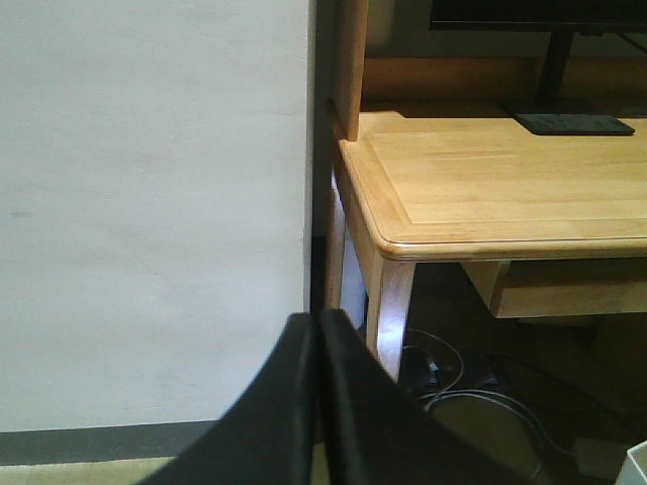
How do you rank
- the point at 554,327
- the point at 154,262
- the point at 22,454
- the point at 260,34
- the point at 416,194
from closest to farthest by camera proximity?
the point at 416,194 < the point at 260,34 < the point at 154,262 < the point at 22,454 < the point at 554,327

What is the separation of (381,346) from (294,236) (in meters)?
0.28

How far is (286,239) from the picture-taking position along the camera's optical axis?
33.30 inches

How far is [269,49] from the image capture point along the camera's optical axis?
2.264ft

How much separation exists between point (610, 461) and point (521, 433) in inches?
7.36

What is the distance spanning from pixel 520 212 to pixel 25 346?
33.28 inches

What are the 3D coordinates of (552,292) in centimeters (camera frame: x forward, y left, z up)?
(58.5, -27.7, -8.3)

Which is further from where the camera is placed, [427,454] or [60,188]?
[60,188]

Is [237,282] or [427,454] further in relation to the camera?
[237,282]

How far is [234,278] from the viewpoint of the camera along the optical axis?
0.87 meters

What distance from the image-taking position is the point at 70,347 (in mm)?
909

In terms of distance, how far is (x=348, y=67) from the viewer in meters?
0.75

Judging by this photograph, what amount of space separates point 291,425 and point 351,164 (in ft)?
2.12

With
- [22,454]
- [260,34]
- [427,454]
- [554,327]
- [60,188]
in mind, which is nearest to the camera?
[427,454]

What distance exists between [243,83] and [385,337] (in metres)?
0.40

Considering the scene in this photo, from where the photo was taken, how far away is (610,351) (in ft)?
4.48

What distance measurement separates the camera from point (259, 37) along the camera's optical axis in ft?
2.24

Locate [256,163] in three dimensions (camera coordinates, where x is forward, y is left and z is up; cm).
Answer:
(77.3, 8.8, 8.9)

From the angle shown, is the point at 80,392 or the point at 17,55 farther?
the point at 80,392

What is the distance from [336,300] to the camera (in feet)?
3.62

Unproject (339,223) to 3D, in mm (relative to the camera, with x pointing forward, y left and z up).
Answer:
(952, -50, -5)

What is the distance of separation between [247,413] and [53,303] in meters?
0.90

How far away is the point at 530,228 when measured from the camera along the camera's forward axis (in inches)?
22.00
